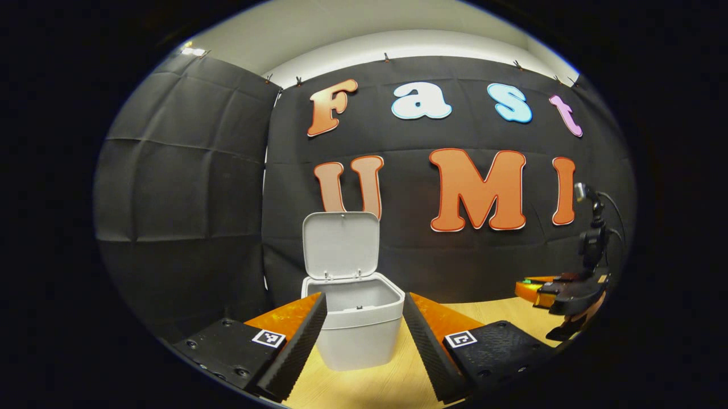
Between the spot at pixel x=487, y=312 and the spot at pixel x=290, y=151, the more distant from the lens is the spot at pixel x=290, y=151.
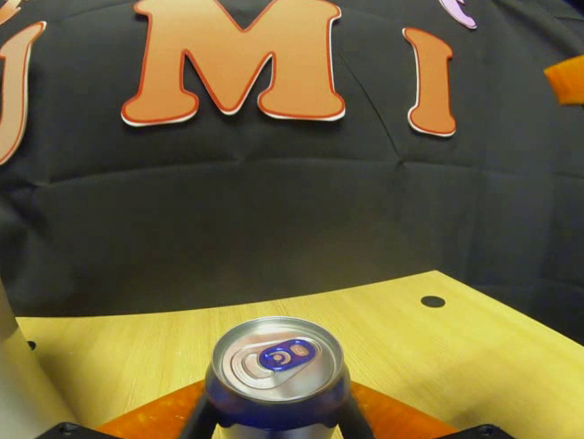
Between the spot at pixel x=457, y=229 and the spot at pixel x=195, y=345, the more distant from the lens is the spot at pixel x=457, y=229.
